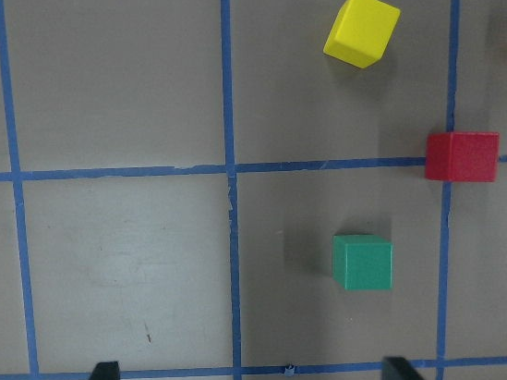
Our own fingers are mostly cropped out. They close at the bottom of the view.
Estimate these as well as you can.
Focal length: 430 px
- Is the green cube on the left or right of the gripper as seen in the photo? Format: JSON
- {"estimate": "right"}
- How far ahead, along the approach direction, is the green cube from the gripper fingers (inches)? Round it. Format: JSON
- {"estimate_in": 11}
